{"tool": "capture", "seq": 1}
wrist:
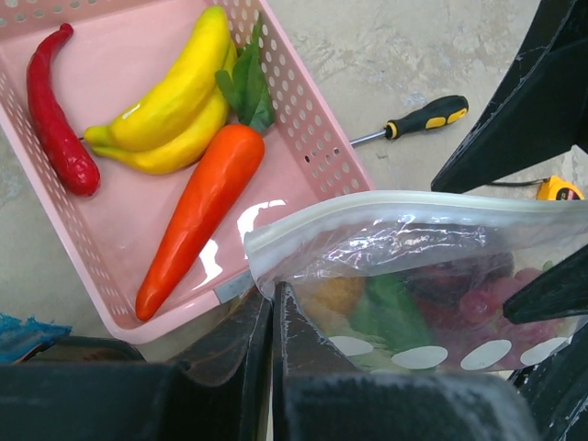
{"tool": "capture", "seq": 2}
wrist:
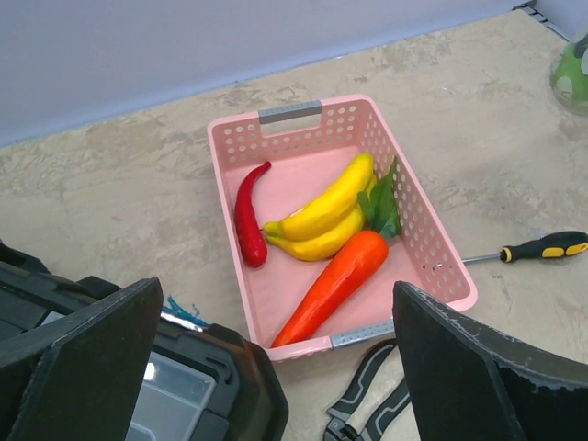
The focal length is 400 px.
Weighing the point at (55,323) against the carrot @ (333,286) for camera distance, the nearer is the point at (55,323).
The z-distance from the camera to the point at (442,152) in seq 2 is 57 cm.
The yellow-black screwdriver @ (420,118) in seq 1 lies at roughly 41 cm from the camera.
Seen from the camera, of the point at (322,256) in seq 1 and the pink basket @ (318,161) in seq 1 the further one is the pink basket @ (318,161) in seq 1.
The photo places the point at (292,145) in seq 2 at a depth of 54 cm.
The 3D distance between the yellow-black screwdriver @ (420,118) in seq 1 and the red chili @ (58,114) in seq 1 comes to 34 cm.
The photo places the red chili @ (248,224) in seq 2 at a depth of 46 cm.
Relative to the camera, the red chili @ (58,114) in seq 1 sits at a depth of 31 cm.
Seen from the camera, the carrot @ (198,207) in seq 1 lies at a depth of 31 cm.
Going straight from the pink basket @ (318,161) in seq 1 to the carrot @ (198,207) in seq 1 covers 11 cm.
